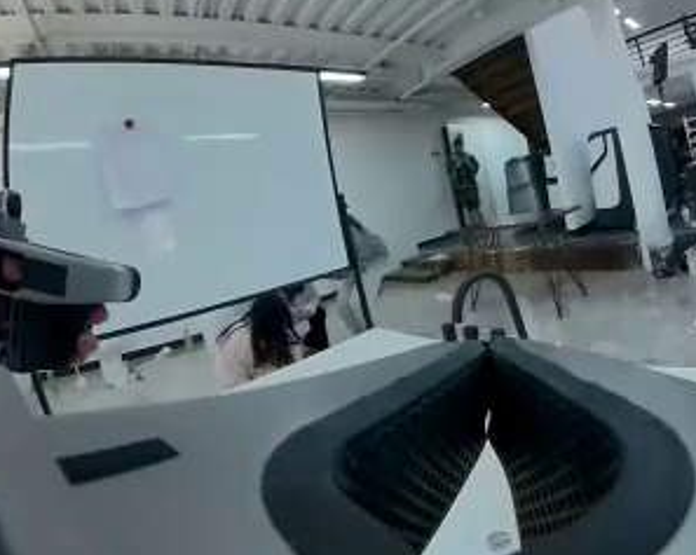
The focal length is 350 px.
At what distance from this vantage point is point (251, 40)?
2978 millimetres

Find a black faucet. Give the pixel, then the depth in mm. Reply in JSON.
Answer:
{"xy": [509, 298], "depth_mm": 868}

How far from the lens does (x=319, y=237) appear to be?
5.133 feet

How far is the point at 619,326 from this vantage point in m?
1.847

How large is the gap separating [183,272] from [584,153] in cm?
375.1

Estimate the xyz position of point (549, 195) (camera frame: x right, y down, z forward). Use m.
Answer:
(2.558, -0.973, 3.994)

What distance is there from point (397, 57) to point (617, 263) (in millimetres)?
3320

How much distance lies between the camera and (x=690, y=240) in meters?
1.927

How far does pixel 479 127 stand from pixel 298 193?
4.511 meters

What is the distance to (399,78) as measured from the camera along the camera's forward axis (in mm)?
4231

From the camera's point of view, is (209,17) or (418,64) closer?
(209,17)

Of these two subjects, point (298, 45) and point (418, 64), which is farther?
point (418, 64)

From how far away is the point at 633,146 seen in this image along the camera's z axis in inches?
84.29

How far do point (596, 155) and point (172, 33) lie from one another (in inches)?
166.13

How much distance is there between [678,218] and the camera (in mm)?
2161

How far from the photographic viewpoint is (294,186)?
149.1cm

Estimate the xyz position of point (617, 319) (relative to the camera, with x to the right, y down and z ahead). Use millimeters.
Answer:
(1686, 392, 1924)

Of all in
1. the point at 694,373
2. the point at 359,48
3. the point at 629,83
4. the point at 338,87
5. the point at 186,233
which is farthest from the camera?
the point at 338,87
